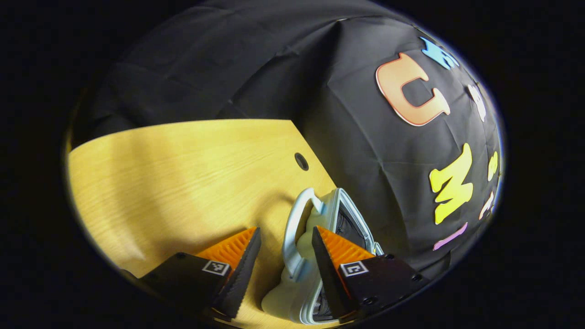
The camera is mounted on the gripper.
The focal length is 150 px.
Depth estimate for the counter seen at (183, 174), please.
I'd estimate 11.8 cm.
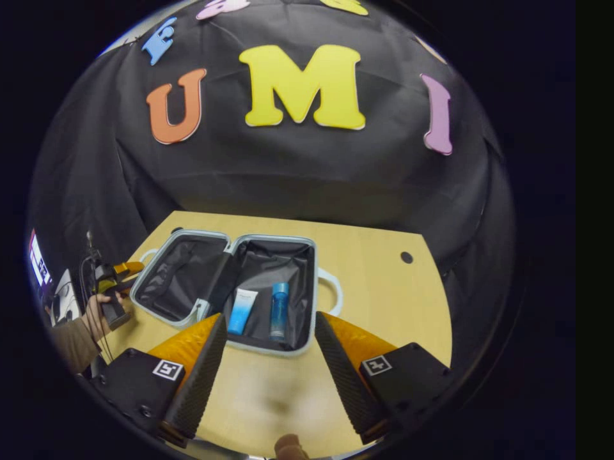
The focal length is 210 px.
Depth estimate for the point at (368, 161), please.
I'd estimate 58.9 cm.
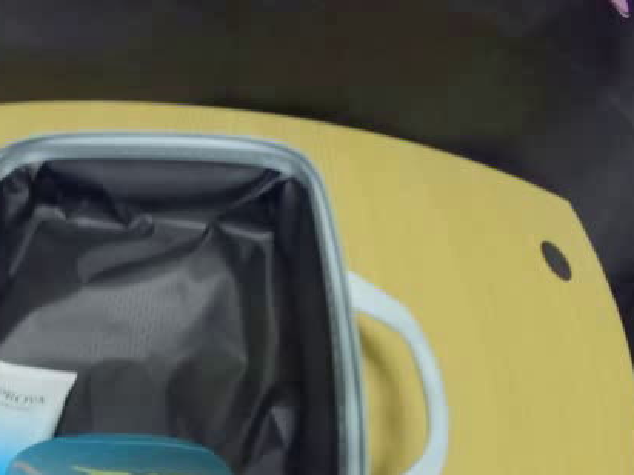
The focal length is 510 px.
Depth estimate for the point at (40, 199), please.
I'd estimate 32.3 cm.
